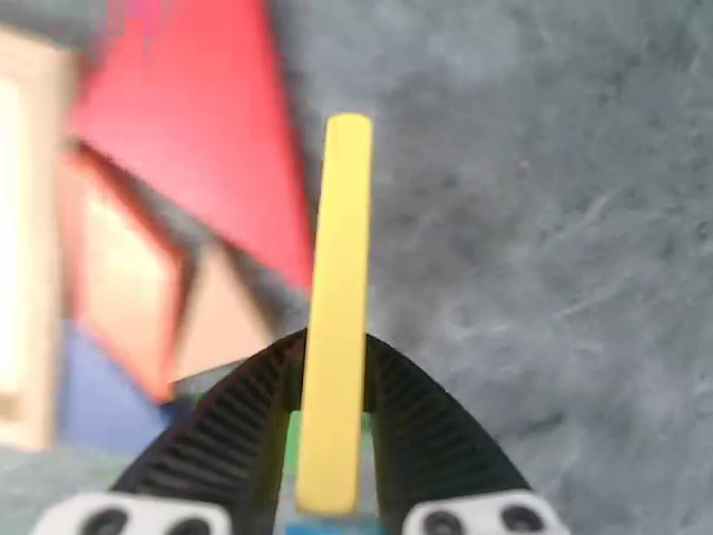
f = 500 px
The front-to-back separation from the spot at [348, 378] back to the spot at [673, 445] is 60 mm.
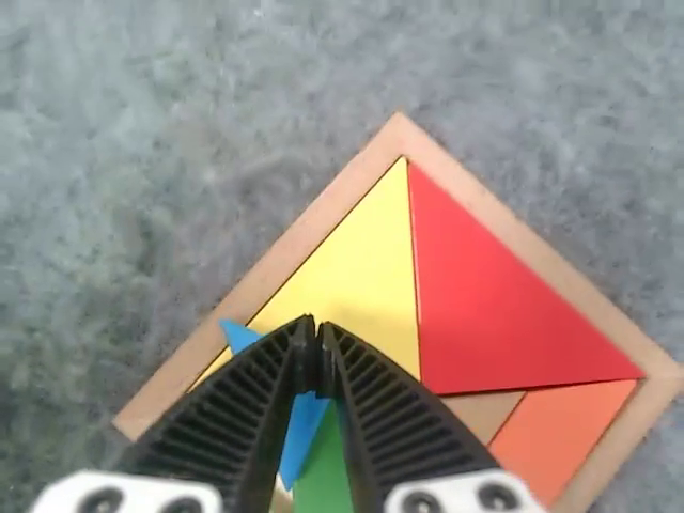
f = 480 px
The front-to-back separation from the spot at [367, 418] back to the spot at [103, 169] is 54 mm.
